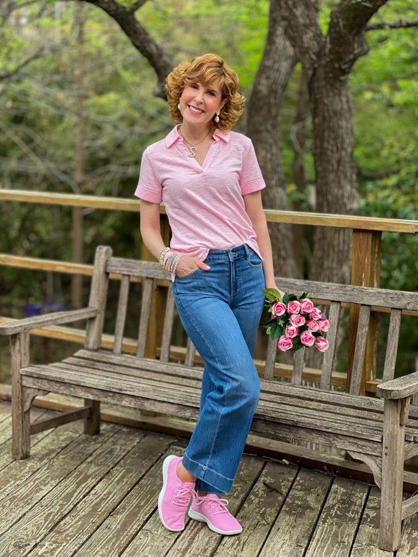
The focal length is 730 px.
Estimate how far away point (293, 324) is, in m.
2.920
